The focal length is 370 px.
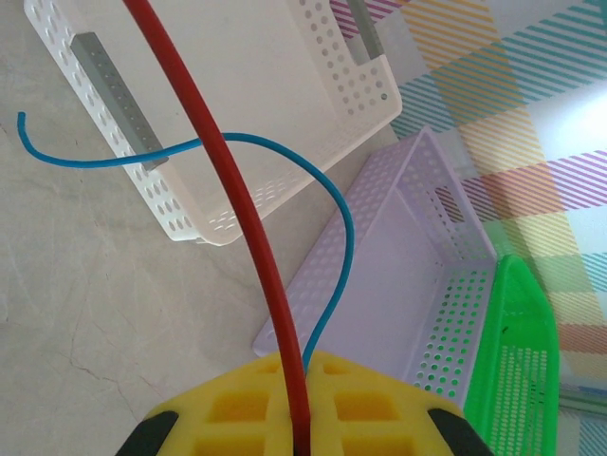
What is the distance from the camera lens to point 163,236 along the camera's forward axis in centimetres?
30.3

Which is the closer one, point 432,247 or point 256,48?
point 256,48

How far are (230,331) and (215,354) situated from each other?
0.079ft

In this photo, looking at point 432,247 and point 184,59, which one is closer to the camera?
point 184,59

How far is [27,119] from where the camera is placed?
0.817 feet

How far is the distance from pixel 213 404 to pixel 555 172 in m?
0.57

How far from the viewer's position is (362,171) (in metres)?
0.47

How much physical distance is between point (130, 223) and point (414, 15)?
0.41 m

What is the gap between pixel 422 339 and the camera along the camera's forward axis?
522 millimetres

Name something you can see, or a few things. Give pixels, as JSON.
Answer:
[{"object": "red cable", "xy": [232, 190]}, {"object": "blue cable", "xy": [350, 228]}]

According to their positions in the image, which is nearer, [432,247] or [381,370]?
[381,370]

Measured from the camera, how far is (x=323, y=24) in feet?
1.35

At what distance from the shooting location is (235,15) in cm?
37.0

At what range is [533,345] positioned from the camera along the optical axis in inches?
26.14

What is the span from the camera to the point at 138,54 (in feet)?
0.99

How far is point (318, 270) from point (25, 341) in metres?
0.23

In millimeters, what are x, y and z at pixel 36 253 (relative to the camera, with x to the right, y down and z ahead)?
(-173, 16, 244)

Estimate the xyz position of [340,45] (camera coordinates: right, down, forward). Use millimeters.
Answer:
(47, -206, 416)
